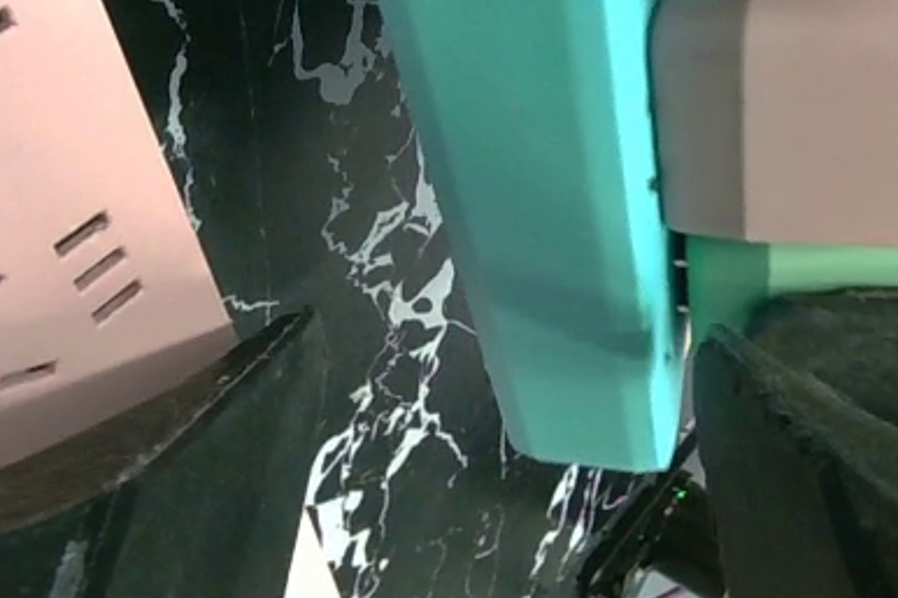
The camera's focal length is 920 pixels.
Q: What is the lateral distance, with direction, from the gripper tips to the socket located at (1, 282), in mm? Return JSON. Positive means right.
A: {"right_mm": -58}
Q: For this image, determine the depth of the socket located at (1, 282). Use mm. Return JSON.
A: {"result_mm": 107}
